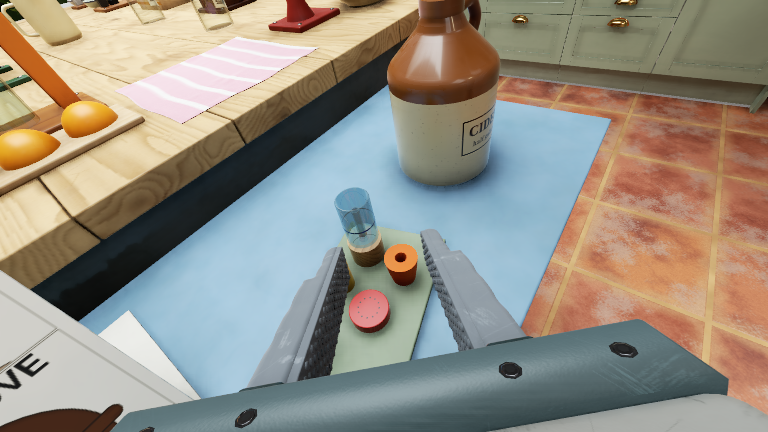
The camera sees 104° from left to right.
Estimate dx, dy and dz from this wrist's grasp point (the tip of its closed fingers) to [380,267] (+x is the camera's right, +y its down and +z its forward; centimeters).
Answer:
(-0.4, 3.4, 14.9)

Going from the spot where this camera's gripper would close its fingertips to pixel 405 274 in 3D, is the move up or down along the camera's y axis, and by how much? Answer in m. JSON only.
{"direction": "down", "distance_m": 0.034}

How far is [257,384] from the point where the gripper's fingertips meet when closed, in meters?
0.12

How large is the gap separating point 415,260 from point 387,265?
0.03 m

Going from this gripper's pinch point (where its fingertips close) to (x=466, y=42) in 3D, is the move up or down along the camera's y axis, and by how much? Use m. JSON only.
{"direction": "up", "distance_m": 0.217}

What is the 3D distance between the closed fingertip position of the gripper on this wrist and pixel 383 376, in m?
0.14

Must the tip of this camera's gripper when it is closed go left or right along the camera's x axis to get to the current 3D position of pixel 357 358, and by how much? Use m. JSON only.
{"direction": "left", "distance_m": 0.026}

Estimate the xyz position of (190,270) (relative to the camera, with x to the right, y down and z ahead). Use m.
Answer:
(-0.260, 0.073, 0.407)

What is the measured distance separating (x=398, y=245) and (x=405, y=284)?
4.4 cm

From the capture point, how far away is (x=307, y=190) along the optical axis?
484 mm

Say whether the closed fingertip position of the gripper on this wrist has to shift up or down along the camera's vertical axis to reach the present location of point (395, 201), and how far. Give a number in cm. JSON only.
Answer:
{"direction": "up", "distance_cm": 4.7}

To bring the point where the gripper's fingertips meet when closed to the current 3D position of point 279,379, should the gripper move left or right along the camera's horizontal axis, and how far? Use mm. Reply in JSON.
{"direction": "left", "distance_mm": 32}

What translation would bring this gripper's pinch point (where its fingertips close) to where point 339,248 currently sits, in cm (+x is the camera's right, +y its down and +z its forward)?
(-3.0, -0.5, -0.6)

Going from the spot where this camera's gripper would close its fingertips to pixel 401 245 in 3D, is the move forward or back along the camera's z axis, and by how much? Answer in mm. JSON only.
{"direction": "forward", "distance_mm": 121}

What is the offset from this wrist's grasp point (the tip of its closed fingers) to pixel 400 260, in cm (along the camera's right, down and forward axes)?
(1.8, 2.2, 12.4)

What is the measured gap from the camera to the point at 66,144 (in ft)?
1.46

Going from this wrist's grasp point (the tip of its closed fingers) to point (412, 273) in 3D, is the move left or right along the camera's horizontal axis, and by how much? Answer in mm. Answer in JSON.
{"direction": "right", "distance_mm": 29}

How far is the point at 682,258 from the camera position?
1.15 meters

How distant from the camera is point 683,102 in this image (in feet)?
5.86

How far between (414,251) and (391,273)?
0.110 feet
